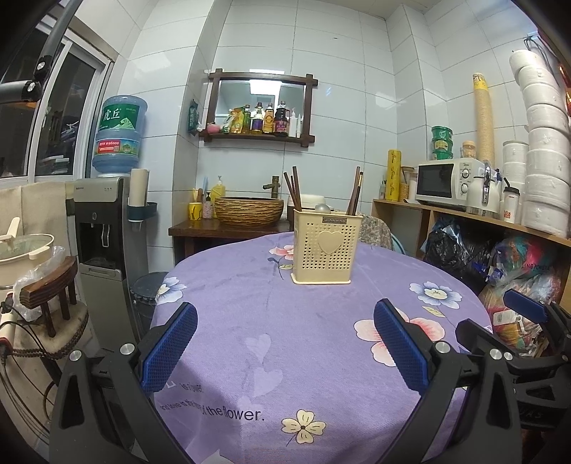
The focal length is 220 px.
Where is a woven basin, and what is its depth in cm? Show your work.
Location: (244, 211)
Opposite edges: (248, 226), (249, 197)
Size in the image = sqrt((249 - 248)**2 + (226 - 197)**2) = 29 px
Actual size ~ 14.0 cm
Depth = focal length * actual size / size in the image = 220 * 14.0 / 29 = 106.2 cm
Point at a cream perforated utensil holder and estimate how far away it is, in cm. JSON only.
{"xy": [324, 239], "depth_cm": 44.4}
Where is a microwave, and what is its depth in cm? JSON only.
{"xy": [443, 182], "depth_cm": 92.4}
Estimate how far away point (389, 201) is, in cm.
133.0
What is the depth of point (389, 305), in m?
0.097
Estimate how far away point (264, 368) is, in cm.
22.0
